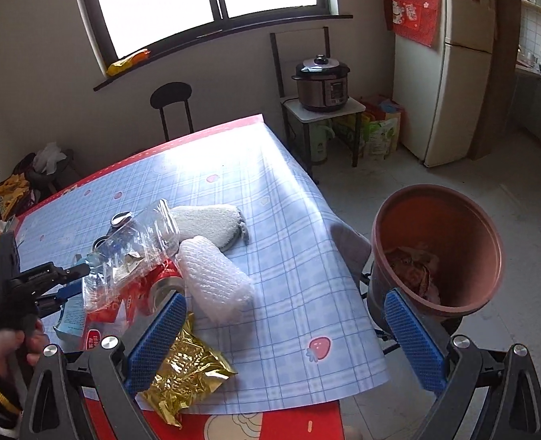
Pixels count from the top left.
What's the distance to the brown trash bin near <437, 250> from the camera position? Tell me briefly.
44.5 centimeters or so.
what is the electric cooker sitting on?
the electric cooker is sitting on a chair near the wall.
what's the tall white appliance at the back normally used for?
keeping food cold
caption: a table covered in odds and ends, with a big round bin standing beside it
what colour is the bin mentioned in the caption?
brown
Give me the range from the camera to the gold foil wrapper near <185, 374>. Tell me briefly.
23.6 centimeters from the camera.
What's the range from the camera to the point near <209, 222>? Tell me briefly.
About 38.3 centimeters.
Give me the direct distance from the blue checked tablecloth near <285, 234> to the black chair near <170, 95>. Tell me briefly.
It comes to 111.0 centimeters.
